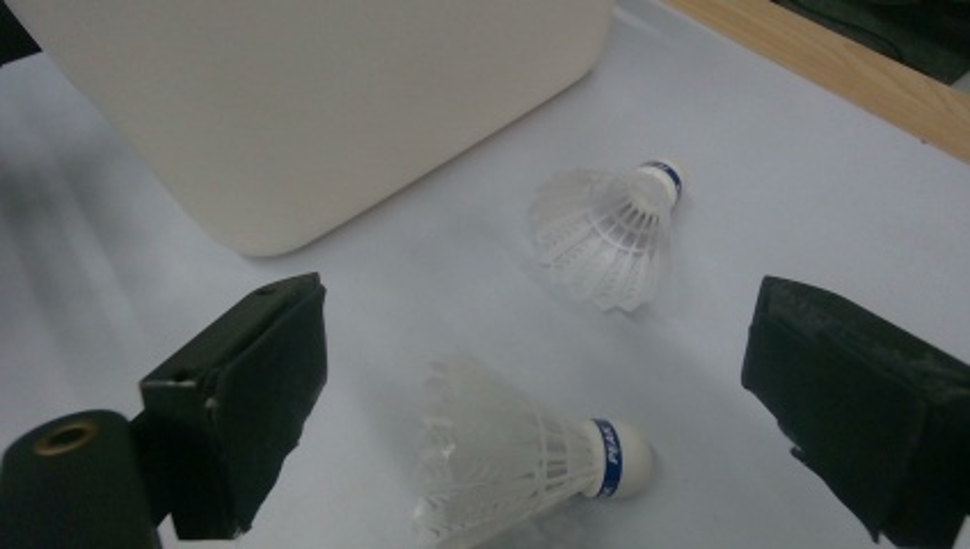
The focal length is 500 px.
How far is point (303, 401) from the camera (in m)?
0.081
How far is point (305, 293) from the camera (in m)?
0.077
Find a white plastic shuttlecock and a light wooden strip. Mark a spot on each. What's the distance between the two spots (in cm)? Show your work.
White plastic shuttlecock: pixel (513, 458), depth ≈ 14.4 cm
Light wooden strip: pixel (879, 85), depth ≈ 33.1 cm
Difference across the image ≈ 31.4 cm
Depth difference = 33.1 − 14.4 = 18.7 cm
Straight-line distance = √(difference across the image² + depth difference²) = √(31.4² + 18.7²) = 36.5 cm
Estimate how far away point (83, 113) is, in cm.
28.8
